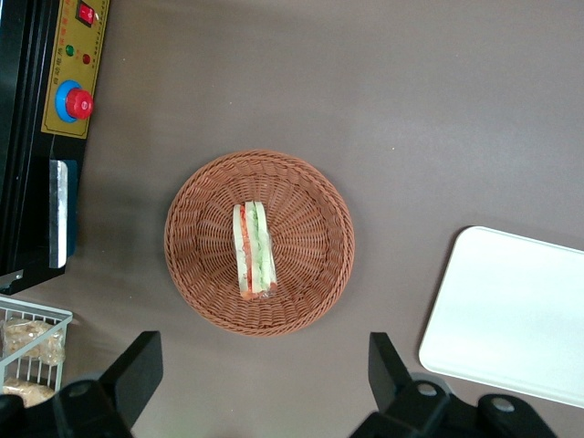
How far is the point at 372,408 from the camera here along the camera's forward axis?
64.1 cm

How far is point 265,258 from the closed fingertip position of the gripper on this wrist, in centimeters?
34.4

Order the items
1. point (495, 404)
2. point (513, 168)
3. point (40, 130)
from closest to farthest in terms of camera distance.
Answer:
point (495, 404) < point (40, 130) < point (513, 168)

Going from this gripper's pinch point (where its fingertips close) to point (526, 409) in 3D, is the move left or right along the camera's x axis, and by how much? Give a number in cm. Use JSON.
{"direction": "right", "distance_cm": 7.5}

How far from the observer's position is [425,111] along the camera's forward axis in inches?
21.58

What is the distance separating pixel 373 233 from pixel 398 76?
248 millimetres

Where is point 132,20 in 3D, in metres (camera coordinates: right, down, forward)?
(-0.251, -0.315, 0.545)

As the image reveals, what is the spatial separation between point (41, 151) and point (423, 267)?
0.587 metres

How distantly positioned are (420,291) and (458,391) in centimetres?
20.2

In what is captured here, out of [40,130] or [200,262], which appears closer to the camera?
[40,130]

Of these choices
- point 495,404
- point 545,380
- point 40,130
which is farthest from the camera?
point 545,380

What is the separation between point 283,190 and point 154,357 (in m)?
0.443

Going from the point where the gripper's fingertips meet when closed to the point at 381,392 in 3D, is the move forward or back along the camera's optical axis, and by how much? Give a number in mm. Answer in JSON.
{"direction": "back", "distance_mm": 39}

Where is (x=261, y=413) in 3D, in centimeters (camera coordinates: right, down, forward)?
(-6.1, 35.3, 65.4)

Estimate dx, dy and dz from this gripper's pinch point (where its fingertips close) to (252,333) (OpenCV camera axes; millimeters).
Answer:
(-55, 123, 402)

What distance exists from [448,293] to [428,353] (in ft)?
0.371

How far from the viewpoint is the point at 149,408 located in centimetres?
66.3

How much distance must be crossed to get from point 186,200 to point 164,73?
0.205 metres

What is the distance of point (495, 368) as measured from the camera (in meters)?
0.611

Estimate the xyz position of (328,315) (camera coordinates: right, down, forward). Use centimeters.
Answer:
(5.8, 15.8, 61.3)

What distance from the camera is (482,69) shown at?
53.4 cm

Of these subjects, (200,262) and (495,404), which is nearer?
(495,404)

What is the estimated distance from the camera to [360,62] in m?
0.540

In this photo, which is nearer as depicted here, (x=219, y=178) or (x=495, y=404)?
(x=495, y=404)

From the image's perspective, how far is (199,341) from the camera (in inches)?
24.96

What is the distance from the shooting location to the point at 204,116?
56.5 cm

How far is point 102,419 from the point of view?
0.086 m
